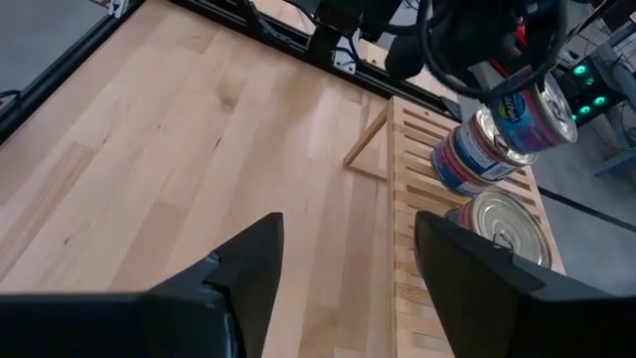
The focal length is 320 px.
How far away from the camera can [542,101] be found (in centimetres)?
30.9

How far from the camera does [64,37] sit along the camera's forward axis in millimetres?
516

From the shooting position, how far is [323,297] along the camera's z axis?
1.490 feet

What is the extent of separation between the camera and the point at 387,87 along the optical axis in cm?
74.5

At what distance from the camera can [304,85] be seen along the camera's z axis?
26.45 inches

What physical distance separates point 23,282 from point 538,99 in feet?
1.82

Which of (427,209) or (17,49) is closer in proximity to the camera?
(427,209)

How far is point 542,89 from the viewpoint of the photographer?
0.32 m

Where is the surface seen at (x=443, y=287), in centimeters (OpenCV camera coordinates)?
(3.5, 3.0, 9.0)

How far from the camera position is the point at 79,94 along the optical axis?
18.63 inches

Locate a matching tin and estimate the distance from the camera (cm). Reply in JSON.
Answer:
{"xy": [467, 158], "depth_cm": 37.6}

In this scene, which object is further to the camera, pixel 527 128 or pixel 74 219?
pixel 74 219

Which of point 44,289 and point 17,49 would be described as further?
point 17,49

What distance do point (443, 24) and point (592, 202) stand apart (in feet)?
9.77

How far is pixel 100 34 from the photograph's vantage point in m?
0.54

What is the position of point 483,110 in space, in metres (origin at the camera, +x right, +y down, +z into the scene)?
(0.192, -0.078, 0.369)

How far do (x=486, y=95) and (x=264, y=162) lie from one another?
1.098 feet

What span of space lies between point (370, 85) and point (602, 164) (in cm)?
308.3
